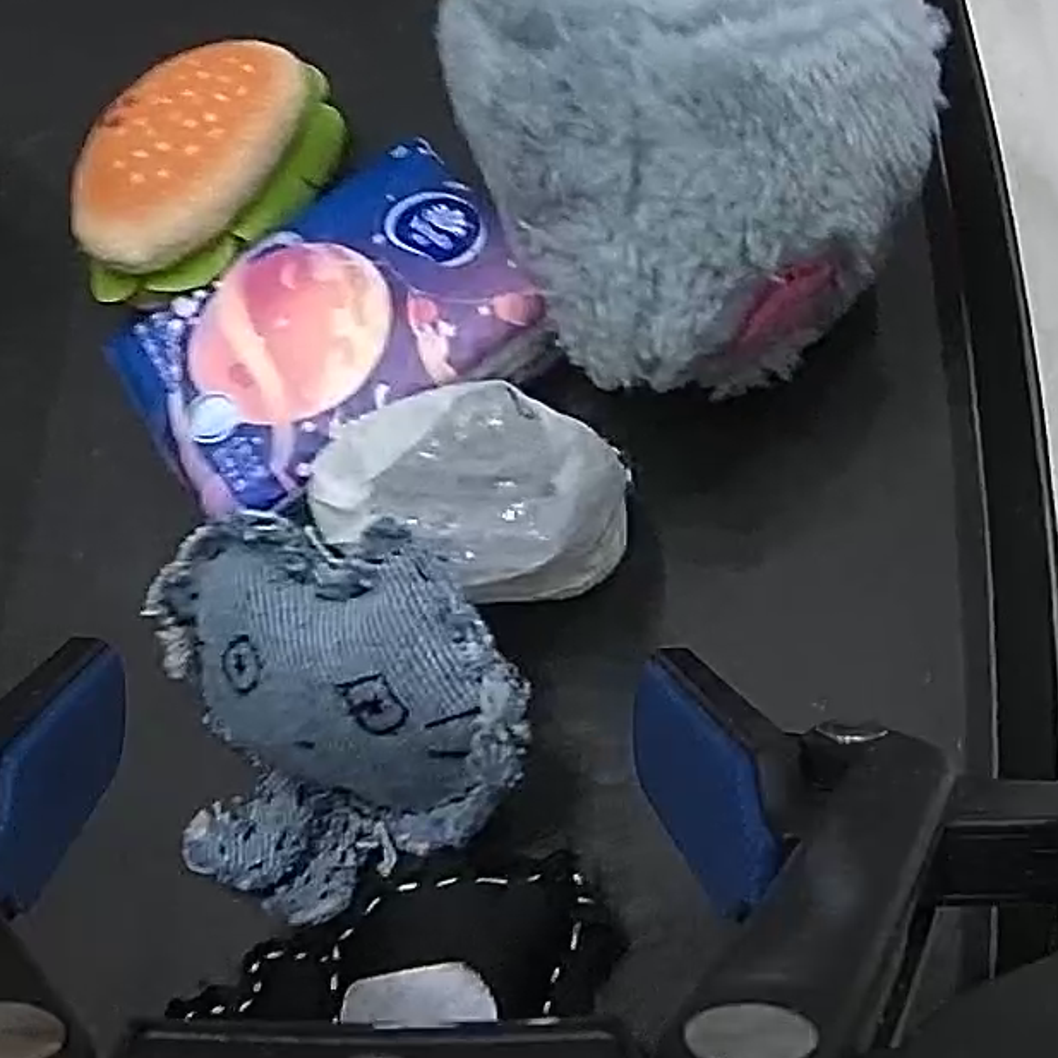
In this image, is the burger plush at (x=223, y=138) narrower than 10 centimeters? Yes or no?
yes
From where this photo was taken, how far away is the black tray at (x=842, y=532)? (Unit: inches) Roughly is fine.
8 inches
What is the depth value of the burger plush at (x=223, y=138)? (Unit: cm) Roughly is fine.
24 centimeters
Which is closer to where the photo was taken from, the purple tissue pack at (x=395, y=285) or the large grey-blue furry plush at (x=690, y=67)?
the large grey-blue furry plush
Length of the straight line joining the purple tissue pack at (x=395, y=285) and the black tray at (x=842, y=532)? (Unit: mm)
88 millimeters
